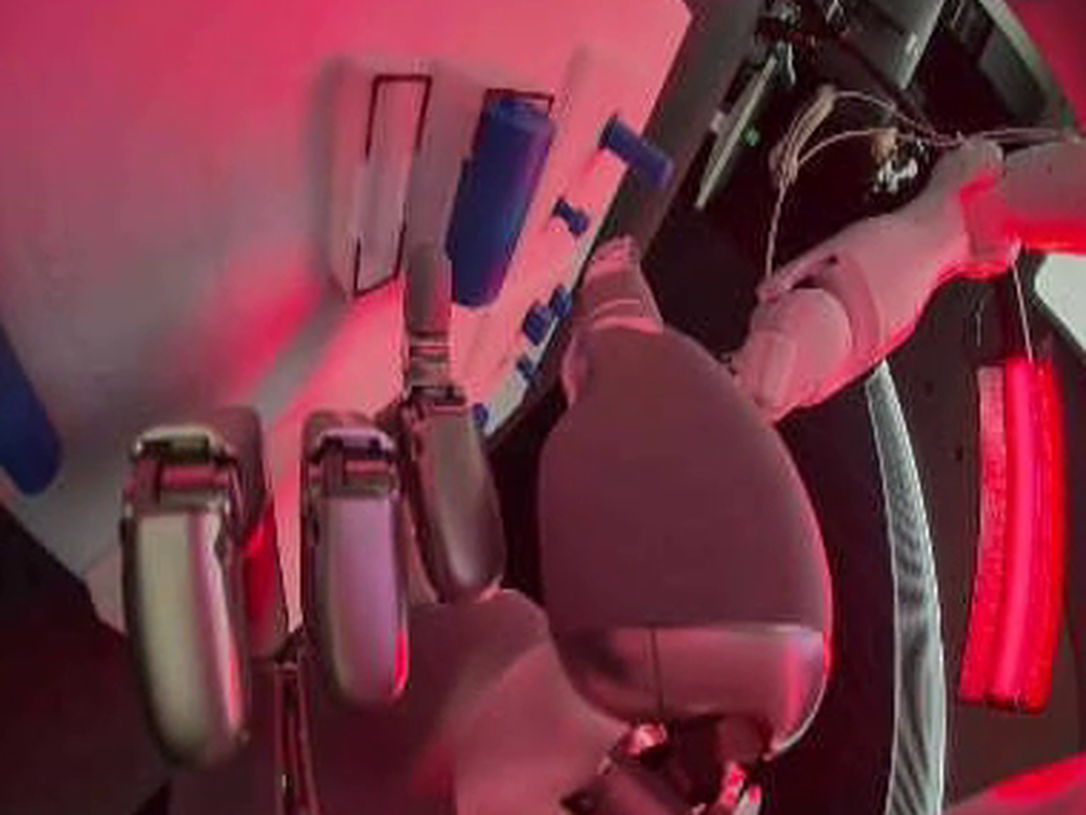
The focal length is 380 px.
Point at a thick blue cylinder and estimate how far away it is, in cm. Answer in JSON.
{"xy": [495, 190], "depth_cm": 11.5}
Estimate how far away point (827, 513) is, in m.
1.36
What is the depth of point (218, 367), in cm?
9.6
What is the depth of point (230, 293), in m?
0.09
